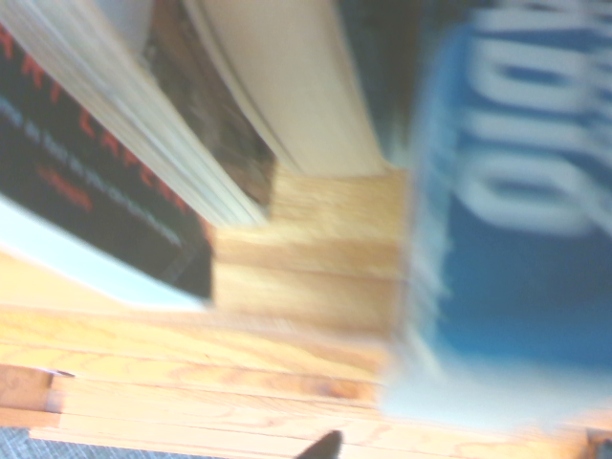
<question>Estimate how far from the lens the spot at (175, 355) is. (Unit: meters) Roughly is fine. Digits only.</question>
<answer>0.49</answer>
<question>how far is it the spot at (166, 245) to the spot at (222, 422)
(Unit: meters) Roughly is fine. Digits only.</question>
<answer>0.75</answer>
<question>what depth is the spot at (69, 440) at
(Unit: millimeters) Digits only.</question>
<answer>846</answer>
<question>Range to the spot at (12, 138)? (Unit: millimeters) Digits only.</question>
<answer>91</answer>
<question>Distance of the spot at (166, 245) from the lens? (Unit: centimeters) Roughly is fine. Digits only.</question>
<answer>14</answer>
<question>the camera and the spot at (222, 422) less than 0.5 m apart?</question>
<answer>No</answer>
